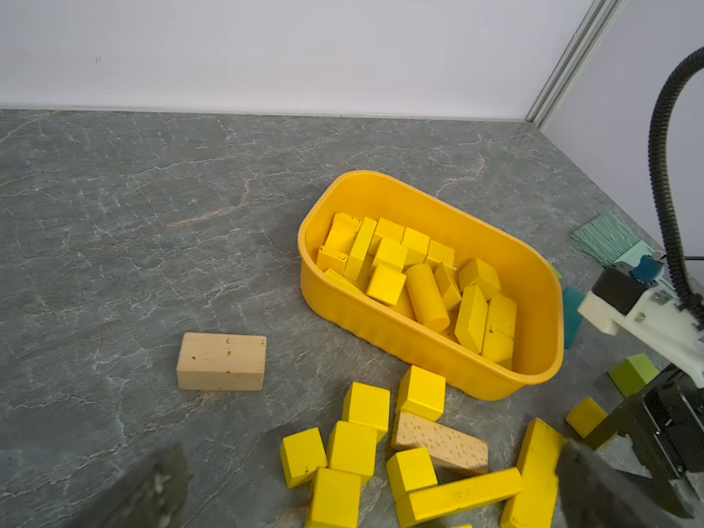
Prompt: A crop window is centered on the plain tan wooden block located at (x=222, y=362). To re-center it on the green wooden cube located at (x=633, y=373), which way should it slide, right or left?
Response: right

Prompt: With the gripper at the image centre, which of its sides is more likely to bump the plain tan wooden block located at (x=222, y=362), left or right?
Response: left

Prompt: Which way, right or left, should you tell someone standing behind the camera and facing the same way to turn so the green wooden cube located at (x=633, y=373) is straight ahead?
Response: right

